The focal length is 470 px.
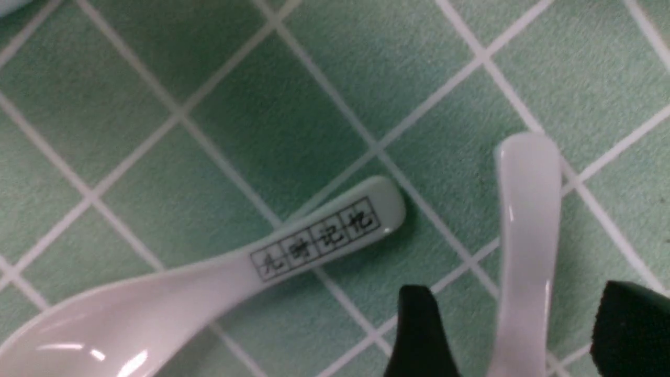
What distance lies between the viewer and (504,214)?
144 millimetres

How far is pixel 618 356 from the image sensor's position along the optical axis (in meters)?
0.106

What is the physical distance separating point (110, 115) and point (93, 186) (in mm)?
23

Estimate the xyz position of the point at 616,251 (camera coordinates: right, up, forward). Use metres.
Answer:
(0.084, -0.017, 0.149)

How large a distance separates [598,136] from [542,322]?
60 mm

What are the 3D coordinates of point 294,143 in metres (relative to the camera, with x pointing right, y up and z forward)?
(-0.016, 0.016, 0.146)

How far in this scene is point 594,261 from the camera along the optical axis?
0.150m

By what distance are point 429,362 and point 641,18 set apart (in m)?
0.116

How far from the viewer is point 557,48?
13.7 cm

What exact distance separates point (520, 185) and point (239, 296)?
0.299ft

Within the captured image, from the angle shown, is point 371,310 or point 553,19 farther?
point 371,310

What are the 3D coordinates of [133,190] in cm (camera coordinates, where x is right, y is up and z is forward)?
(-6.7, 0.2, 15.2)

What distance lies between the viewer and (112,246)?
15.6 centimetres

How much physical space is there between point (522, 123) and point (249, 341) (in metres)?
0.112

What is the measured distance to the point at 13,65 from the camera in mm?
145

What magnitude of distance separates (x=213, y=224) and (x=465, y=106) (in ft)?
0.283

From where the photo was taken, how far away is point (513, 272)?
148 mm

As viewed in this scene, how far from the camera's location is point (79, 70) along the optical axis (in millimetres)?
144

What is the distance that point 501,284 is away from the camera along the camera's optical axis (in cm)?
15.1

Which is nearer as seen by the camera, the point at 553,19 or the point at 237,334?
the point at 553,19
